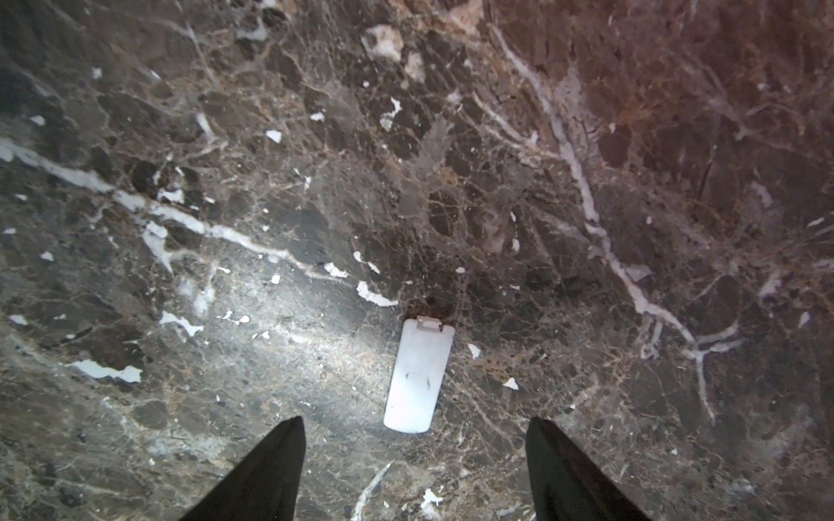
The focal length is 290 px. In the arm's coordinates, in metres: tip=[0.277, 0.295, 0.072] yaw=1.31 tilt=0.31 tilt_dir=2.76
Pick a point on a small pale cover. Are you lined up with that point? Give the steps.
Small pale cover: pixel (418, 379)
Going straight down, the gripper lands at: (406, 363)
Offset right in the image ≈ 0.005 m
Offset up in the image ≈ -0.009 m
Image right, in the arm's axes = (cos(yaw), sin(yaw)) = (cos(1.31), sin(1.31)) = (0.258, 0.966)
Image up, in the arm's axes = (-sin(yaw), cos(yaw)) = (-0.966, 0.258)
Move = offset right × image right + offset up × image up = 0.005 × (0.258, 0.966) + (-0.009) × (-0.966, 0.258) = (0.010, 0.003) m
Target = tip + move = (0.277, 0.295) + (0.010, 0.003) = (0.287, 0.298) m
Length of the move = √(0.010² + 0.003²) = 0.010 m
Lined up (within 0.02 m)? 0.010 < 0.02, so yes
